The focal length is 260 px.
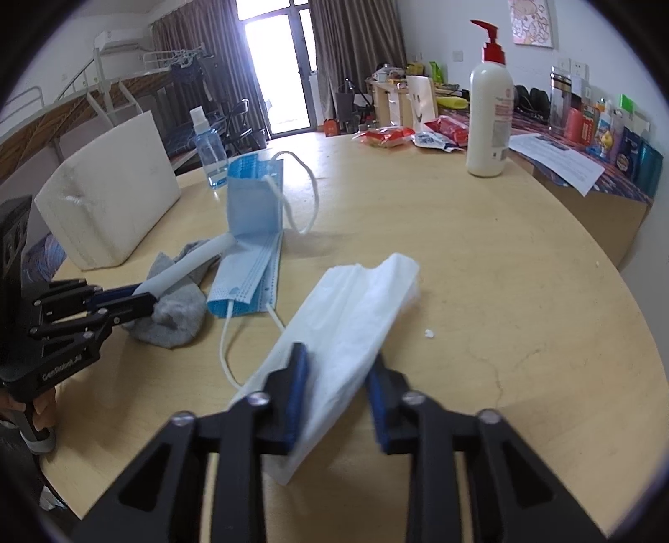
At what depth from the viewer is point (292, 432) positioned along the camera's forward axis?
2.72 inches

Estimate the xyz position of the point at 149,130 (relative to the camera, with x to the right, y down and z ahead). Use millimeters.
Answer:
(-267, -222, 243)

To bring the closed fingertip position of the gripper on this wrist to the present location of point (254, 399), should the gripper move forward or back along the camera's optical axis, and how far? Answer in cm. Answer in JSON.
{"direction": "back", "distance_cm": 5.4}

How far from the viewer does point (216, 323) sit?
0.525ft

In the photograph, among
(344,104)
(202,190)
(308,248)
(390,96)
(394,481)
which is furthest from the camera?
(344,104)

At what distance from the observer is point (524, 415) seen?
0.091 meters

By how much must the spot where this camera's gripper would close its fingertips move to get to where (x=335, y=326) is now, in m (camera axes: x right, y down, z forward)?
(-0.001, -0.015, 0.005)

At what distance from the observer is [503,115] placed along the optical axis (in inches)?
7.57

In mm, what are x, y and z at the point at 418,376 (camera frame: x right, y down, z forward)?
(42, 46, 119)

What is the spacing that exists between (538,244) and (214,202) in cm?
36.5

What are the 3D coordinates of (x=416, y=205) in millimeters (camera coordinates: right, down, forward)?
(75, -74, 222)

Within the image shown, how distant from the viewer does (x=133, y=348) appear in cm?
15.3

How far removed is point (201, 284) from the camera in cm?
18.7

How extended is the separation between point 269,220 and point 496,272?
0.172 meters

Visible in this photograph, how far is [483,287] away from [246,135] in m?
2.933

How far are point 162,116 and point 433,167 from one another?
413.7 cm

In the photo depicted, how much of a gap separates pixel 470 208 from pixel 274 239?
180 millimetres

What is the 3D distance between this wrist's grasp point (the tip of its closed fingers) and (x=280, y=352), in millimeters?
31

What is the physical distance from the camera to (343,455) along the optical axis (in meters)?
0.098

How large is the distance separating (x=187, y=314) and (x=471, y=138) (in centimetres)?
32.7

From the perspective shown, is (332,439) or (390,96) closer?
(332,439)

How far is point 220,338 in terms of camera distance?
152 mm

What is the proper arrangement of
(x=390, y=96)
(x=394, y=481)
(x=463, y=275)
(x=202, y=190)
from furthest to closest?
(x=390, y=96) > (x=202, y=190) > (x=463, y=275) > (x=394, y=481)

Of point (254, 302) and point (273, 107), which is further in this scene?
point (273, 107)

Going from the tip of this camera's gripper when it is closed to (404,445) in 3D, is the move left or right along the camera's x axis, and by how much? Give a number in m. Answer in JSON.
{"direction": "right", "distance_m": 0.020}

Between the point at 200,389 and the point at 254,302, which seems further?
the point at 254,302

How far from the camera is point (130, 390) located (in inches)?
5.02
